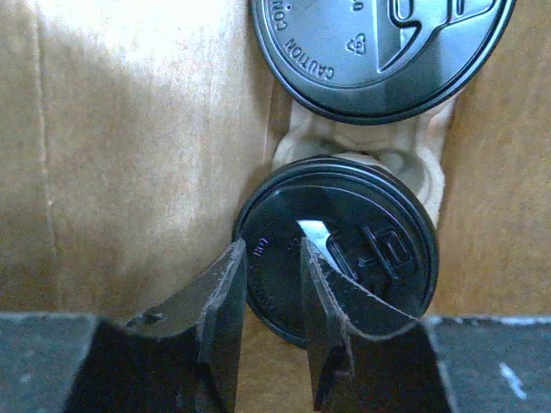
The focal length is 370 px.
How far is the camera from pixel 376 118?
0.425 feet

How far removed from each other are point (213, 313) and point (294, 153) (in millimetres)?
94

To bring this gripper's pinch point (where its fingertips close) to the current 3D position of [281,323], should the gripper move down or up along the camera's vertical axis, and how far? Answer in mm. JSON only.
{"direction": "down", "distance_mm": 31}

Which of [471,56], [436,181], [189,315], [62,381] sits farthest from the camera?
[436,181]

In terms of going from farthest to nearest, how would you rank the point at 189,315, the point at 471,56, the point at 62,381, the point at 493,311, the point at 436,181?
the point at 436,181, the point at 493,311, the point at 471,56, the point at 189,315, the point at 62,381

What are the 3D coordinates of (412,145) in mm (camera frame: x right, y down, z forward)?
(59, -26, 158)

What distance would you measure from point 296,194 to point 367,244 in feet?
0.103

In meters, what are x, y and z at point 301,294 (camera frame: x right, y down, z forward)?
(0.010, 0.035, 0.148)

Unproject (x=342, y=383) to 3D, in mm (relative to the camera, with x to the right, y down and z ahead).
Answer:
(12, 31, 64)

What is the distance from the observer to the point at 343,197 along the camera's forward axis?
133mm

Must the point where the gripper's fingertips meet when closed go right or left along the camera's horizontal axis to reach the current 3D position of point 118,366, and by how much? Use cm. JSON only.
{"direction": "left", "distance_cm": 1.6}

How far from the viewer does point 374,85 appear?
0.126 m

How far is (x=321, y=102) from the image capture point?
13.1 cm

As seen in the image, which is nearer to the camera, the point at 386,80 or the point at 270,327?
the point at 386,80

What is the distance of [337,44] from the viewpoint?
125mm

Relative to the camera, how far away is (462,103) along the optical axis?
161 millimetres

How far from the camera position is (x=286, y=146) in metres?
0.159

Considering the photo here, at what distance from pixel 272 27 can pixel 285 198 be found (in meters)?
0.060

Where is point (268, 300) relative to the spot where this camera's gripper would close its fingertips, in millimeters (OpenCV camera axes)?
(-2, 21, 2)

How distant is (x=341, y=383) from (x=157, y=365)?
0.033 metres

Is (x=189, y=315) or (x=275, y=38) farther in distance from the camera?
(x=275, y=38)

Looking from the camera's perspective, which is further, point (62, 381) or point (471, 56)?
point (471, 56)

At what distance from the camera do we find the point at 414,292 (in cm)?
13.5

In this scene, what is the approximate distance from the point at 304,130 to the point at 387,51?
1.84 inches

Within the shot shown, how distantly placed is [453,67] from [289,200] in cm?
7.0

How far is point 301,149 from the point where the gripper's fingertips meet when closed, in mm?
44

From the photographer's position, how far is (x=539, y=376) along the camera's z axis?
1.20 inches
